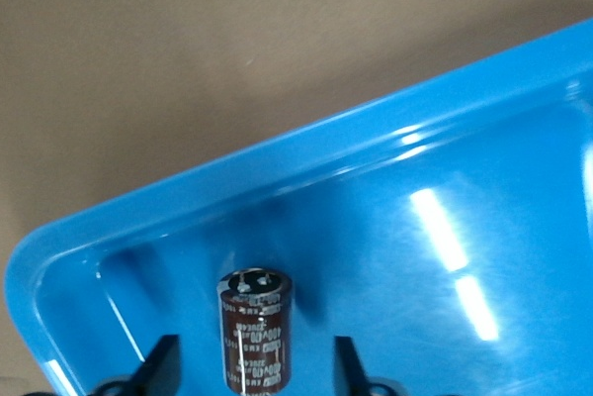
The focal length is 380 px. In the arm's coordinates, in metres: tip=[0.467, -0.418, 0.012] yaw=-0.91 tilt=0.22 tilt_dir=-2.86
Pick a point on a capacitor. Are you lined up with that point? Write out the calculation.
Capacitor: pixel (254, 334)
Going straight down, the gripper lands at: (255, 367)
Error right in the image ≈ 0.003 m
Error up in the image ≈ 0.025 m
Image right, in the arm's axes = (cos(yaw), sin(yaw)) = (cos(-0.91), sin(-0.91)) = (0.614, -0.790)
Image up, in the arm's axes = (-sin(yaw), cos(yaw)) = (0.790, 0.614)
Move = error right * image right + error up * image up = 0.003 * (0.614, -0.790) + 0.025 * (0.790, 0.614) = (0.022, 0.013) m
Goal = tip + move = (0.467, -0.418) + (0.022, 0.013) = (0.489, -0.405) m
Length of the move = sqrt(0.022^2 + 0.013^2) = 0.026 m
Lined up (within 0.02 m)? 0.026 >= 0.02, so no
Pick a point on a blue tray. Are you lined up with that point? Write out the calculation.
Blue tray: pixel (473, 228)
Going straight down, the gripper lands at: (255, 367)
Error right in the image ≈ 0.089 m
Error up in the image ≈ 0.059 m
Image right, in the arm's axes = (cos(yaw), sin(yaw)) = (cos(-0.91), sin(-0.91)) = (0.614, -0.790)
Image up, in the arm's axes = (-sin(yaw), cos(yaw)) = (0.790, 0.614)
Move = error right * image right + error up * image up = 0.089 * (0.614, -0.790) + 0.059 * (0.790, 0.614) = (0.101, -0.034) m
Goal = tip + move = (0.467, -0.418) + (0.101, -0.034) = (0.568, -0.452) m
Length of the move = sqrt(0.101^2 + (-0.034)^2) = 0.107 m
Lined up (within 0.02 m)? 0.107 >= 0.02, so no
